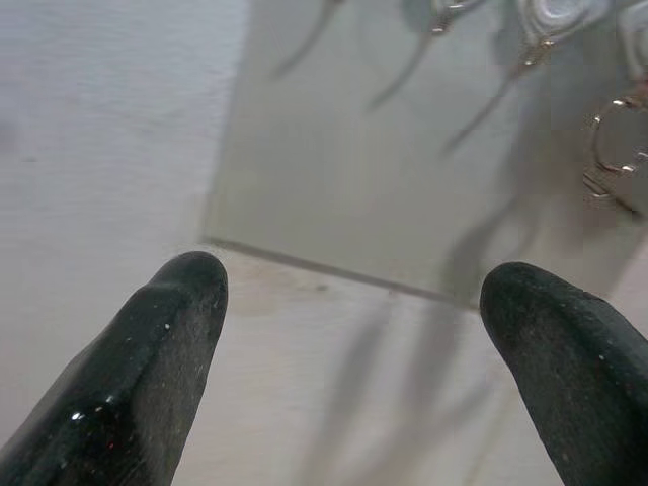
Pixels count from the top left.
> Which is the more distant of point (523,303) and point (116,285)?
Point (116,285) is more distant.
> How far into the scene is point (354,268), counting from the camera?
It's roughly 30 cm from the lens.
> How far from the camera would you say point (46,48) is?
Close to 26 cm.
> Looking at this photo, what's the depth of point (105,46)?
Looks like 26 cm.
> Does the camera see point (414,29) at a greater distance than point (436,256)? Reply YES or NO.
NO.
> What distance separates point (116,285) from point (46,48)?
It's about 16 cm.
